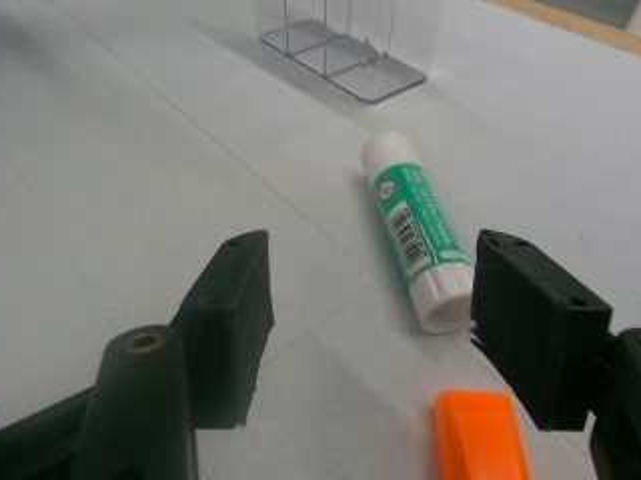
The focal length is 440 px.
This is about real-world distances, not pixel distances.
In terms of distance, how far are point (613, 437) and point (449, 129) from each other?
215 mm

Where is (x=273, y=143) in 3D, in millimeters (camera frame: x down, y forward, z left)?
(-54, 245, 26)

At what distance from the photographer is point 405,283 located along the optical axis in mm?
166

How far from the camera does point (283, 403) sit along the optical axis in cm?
14.7

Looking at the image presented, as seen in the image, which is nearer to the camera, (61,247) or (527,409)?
(527,409)

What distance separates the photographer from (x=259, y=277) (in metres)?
0.088

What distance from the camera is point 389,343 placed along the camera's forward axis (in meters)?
0.162

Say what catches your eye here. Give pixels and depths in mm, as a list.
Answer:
- orange marker [477, 431]: 126 mm
- green-and-white glue stick [415, 239]: 165 mm

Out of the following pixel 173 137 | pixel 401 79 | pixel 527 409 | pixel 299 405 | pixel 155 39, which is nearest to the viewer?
pixel 527 409

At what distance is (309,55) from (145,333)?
262 mm

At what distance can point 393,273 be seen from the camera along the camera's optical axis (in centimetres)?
18.3

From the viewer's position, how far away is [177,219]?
20.5 centimetres

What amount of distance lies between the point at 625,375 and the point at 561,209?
170mm

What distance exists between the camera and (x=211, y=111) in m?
0.266

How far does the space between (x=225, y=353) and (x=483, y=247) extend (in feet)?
0.186

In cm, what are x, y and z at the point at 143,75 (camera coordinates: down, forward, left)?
(-11.1, 29.6, 11.9)

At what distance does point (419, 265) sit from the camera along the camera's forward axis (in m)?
0.158

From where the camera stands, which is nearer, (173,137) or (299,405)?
(299,405)
